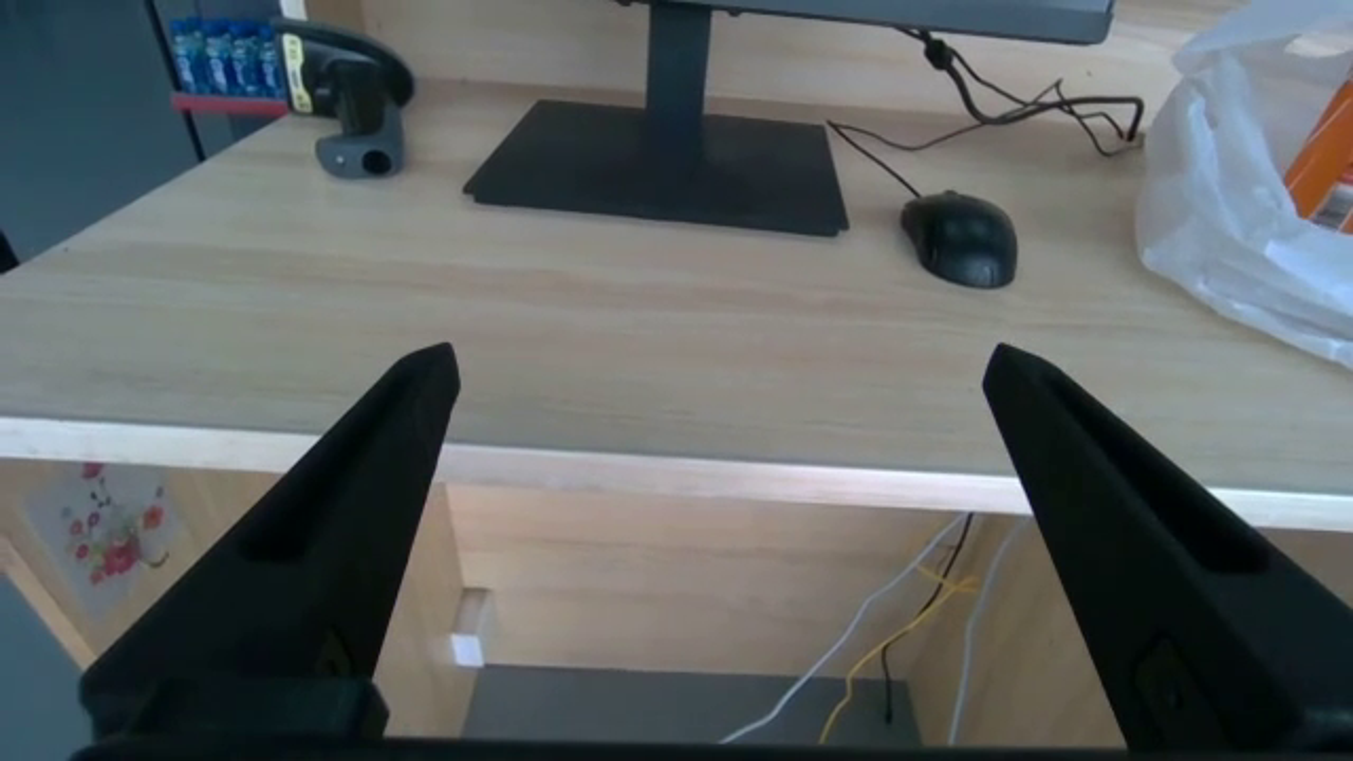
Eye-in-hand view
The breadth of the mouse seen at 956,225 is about 6.6 centimetres.
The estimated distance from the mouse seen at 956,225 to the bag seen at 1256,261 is 14.2 centimetres.
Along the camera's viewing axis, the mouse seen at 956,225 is 37.9 centimetres out.
